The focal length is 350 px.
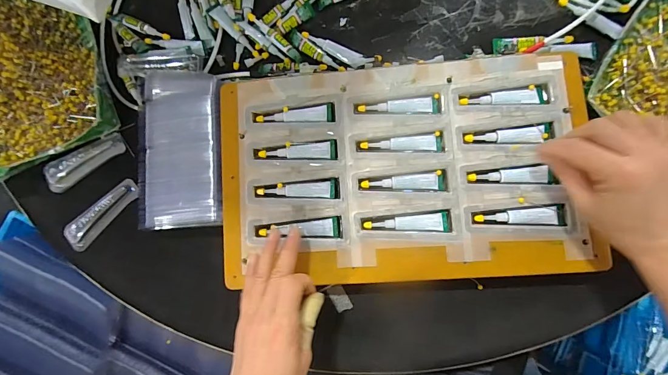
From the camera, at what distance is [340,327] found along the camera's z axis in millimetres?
390

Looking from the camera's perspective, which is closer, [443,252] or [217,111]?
[443,252]

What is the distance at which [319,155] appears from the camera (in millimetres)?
383

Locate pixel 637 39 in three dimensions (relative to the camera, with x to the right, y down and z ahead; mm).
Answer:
(347, -169, 402)

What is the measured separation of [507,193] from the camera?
0.361 m

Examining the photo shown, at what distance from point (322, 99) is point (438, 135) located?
5.19 inches

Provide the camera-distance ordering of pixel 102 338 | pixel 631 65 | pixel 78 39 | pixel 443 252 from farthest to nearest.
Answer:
pixel 102 338, pixel 78 39, pixel 631 65, pixel 443 252

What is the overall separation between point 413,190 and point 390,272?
8.8 centimetres

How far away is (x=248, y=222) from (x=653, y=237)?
0.351 meters

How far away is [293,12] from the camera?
43.9 cm

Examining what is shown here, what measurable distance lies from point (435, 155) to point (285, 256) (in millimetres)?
186

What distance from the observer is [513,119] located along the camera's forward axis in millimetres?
371

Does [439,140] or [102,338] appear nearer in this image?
[439,140]

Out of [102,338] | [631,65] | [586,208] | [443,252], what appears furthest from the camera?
[102,338]

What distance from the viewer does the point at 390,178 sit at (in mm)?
372

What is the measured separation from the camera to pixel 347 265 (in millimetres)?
361

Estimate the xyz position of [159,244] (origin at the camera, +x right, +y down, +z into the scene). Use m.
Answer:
(-0.214, 0.070, 0.431)

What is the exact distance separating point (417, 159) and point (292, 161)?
134mm

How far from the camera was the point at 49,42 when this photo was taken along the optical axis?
0.479 meters

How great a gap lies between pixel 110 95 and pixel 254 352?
370 mm

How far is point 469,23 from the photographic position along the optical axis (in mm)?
429

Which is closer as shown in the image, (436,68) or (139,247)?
(436,68)

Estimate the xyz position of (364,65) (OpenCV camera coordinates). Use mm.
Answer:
(36, -149, 427)
